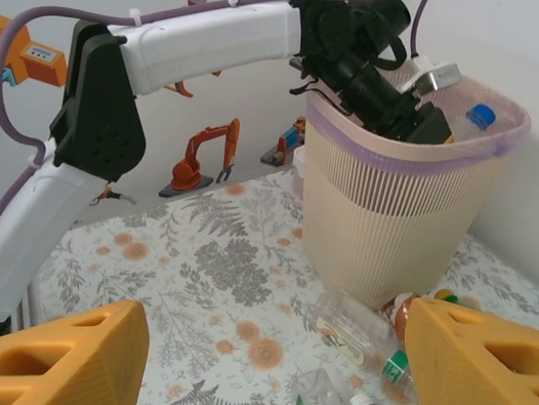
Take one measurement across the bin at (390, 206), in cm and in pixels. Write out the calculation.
Physical size ≈ 25.1 cm
Edge pixels: (303, 192), (487, 192)
Size in pixels = 487 - 303 = 184 px
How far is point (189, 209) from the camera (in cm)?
77.4
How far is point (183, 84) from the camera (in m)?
0.763
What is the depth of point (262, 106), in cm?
88.4
